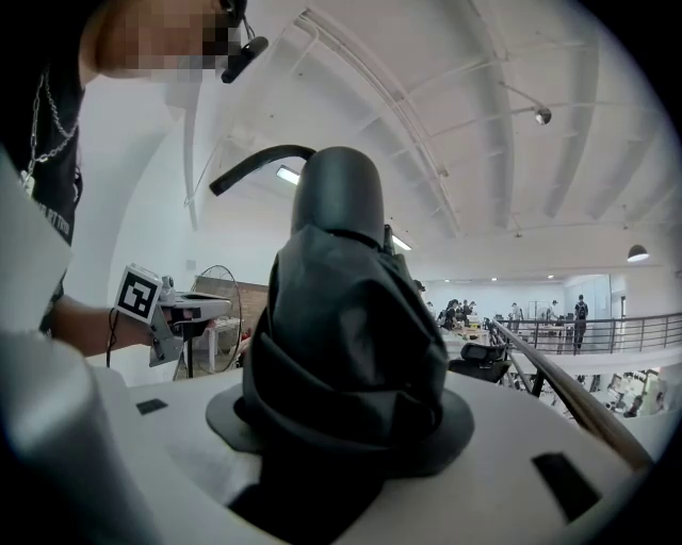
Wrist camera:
Q: Hey, which is nearer the camera, pixel x=206, y=205 or pixel x=393, y=208?
A: pixel x=206, y=205
Q: Is pixel x=485, y=288 more in the foreground than pixel x=476, y=177?
A: No
Q: Depth estimate for pixel x=406, y=180, please. Measure in feet.
A: 8.2
Q: Need depth of pixel x=472, y=284 from the camera. Measure in feet.
A: 14.4
Q: Compute the depth of pixel x=207, y=262 in camera coordinates. Measure in feet.
A: 7.2
Q: distance from pixel x=485, y=288 to pixel x=472, y=284, in feet?
A: 1.4
